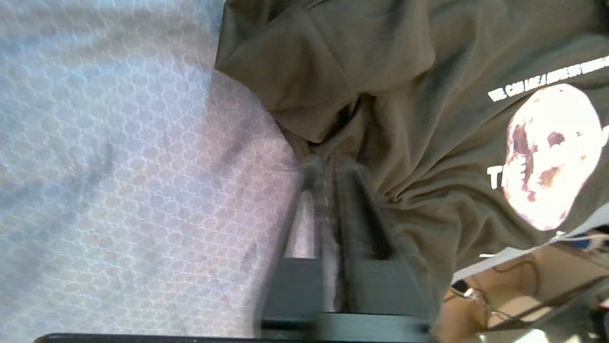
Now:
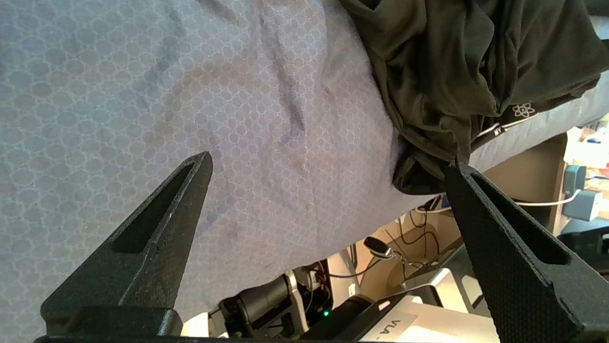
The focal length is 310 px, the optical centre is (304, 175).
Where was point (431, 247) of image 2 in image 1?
[528, 280]
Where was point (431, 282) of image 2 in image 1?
[516, 341]
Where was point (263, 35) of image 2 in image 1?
hidden
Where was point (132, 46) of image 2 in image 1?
[203, 143]
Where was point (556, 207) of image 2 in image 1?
out of view
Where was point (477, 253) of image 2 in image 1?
on the gripper
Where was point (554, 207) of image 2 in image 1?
out of view
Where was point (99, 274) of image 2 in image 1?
on the gripper
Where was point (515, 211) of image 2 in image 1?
on the gripper
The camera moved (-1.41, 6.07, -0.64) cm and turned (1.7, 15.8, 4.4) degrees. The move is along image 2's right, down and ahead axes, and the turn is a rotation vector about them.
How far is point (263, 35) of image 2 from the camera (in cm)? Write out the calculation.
In image 1: hidden, so can't triangulate
Estimated depth: about 20.6 cm
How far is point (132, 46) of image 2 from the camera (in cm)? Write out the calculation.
In image 1: (203, 143)
Lens distortion: small
With the camera's turn undone = (203, 143) rotated by (-1.7, -15.8, -4.4) degrees = (94, 161)
Shift in y = 161 - 46 = 115 px
Pixels from centre = 161 - 175 = -14 px
Depth = (focal length * move down - pixels from centre * move ahead) / shift = (310 * 6.07 - (-14) * (-0.64)) / 115 = (1881.7 - 8.96) / 115 = 1872.74 / 115 = 16.3 cm
